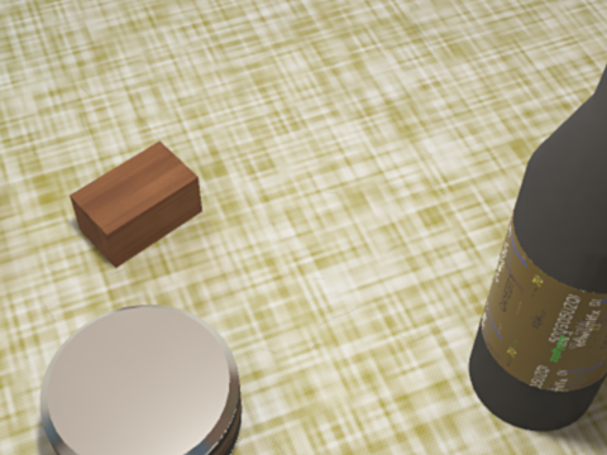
<question>how far past the bottle located at [605, 200] is the spot at pixel [510, 245], depth-wise
1: 5.1 cm
2: 3.1 cm</question>
<answer>1: 5.1 cm</answer>
<question>I'd like the distance from the camera to the block located at [137, 204].
1: 33.4 cm
2: 47.6 cm
3: 23.5 cm</question>
<answer>2: 47.6 cm</answer>
<question>Compute the depth of the can located at [142, 405] in camera coordinates.
1: 105.0 cm
2: 169.3 cm
3: 65.1 cm
4: 40.4 cm</question>
<answer>4: 40.4 cm</answer>
<question>Is the spot at pixel [468, 351] at less than 20 cm from the camera?
1: No
2: Yes</question>
<answer>1: No</answer>
